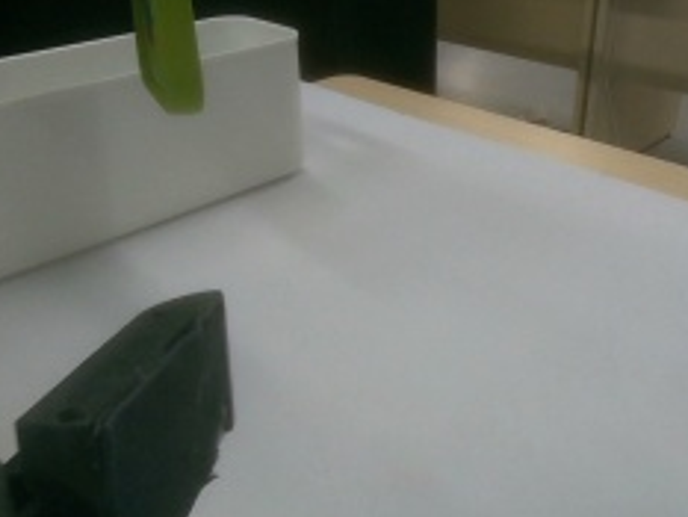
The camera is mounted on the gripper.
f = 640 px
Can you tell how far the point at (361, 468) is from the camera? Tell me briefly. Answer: Somewhere near 24.1 cm.
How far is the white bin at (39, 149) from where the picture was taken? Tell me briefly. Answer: Depth: 36.0 cm.
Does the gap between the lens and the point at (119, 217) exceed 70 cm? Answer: no
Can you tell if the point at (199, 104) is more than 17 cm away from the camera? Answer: yes
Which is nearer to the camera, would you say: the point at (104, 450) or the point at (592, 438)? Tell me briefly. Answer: The point at (104, 450) sits closer.
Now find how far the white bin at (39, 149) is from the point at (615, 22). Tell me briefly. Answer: My estimate is 163.3 cm.
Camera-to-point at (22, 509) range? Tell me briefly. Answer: 6.8 cm.
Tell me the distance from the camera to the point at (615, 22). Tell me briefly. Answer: 162.4 cm from the camera.
